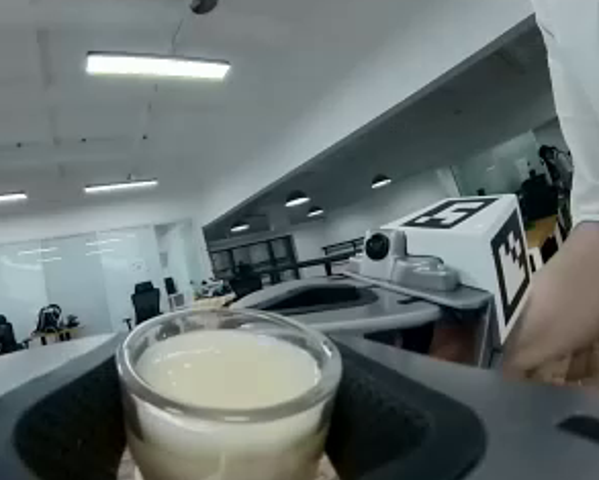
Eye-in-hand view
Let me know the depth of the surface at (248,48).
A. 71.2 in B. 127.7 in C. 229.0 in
B. 127.7 in
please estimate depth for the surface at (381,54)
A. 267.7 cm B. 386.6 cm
A. 267.7 cm
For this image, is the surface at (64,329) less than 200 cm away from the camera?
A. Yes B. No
B. No
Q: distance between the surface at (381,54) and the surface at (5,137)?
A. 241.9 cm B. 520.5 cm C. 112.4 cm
B. 520.5 cm
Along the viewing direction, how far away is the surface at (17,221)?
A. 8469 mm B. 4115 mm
B. 4115 mm
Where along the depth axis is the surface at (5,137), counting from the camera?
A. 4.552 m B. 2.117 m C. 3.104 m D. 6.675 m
C. 3.104 m
